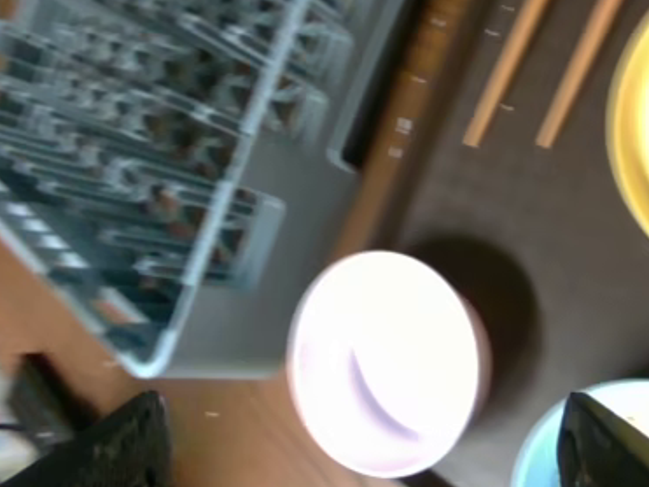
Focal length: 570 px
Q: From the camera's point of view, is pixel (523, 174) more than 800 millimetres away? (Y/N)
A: N.
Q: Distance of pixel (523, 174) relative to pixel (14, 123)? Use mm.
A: Estimated: 594 millimetres.
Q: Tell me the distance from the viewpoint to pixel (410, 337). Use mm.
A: Approximately 345 millimetres.
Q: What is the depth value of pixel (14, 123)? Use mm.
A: Pixel (14, 123) sits about 669 millimetres away.
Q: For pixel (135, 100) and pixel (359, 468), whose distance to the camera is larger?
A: Probably pixel (135, 100).
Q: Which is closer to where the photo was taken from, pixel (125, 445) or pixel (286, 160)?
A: Pretty sure it's pixel (125, 445).
